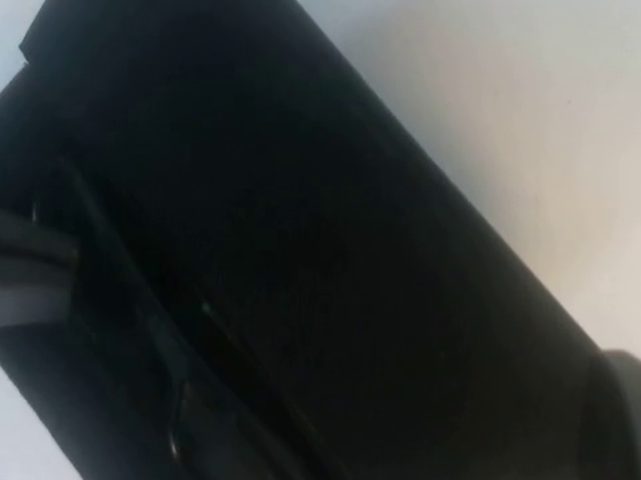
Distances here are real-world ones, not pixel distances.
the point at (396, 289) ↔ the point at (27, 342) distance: 11.0 cm.
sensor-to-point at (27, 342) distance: 23.0 cm.
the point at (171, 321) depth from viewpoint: 21.3 cm.
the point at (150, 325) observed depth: 21.6 cm.
